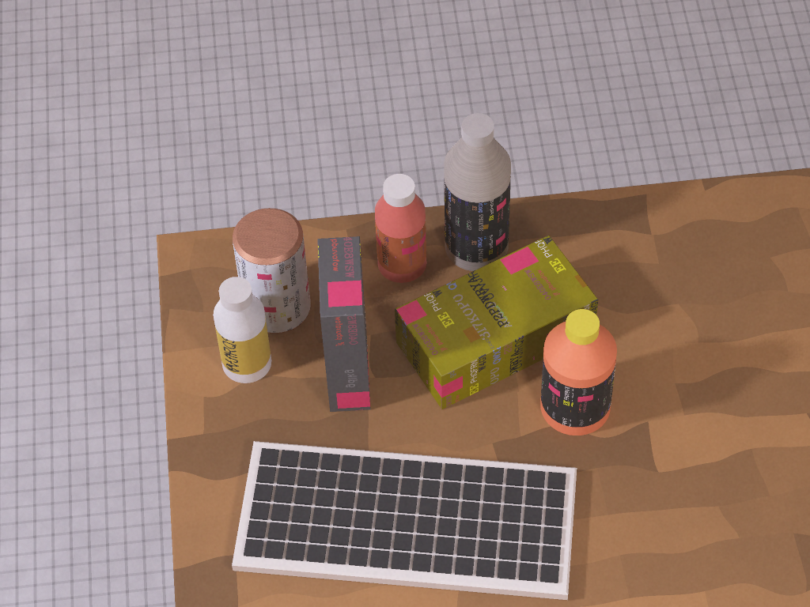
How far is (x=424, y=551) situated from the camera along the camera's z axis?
5.899 feet

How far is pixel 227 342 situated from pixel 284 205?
4.531 ft

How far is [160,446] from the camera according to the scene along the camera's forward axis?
2987 millimetres

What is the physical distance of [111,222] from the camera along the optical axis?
3227mm

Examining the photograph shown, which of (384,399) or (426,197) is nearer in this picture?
(384,399)

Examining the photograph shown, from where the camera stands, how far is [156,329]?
310.6cm

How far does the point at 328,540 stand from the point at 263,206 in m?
1.484

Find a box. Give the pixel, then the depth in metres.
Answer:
(343, 323), 1.781 metres

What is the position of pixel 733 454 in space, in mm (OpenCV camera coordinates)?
(305, 140, 1867)

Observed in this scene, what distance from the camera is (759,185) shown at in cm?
204.5

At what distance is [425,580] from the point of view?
1.785 meters

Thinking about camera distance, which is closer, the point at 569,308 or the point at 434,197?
the point at 569,308

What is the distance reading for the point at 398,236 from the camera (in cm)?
192.3

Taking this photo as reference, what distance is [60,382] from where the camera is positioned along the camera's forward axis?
305.6 cm

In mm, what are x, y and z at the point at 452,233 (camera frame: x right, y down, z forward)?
(46, -68, 1960)

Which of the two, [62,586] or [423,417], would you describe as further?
[62,586]

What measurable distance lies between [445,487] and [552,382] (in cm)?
13.6

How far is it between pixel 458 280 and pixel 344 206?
1.336 metres
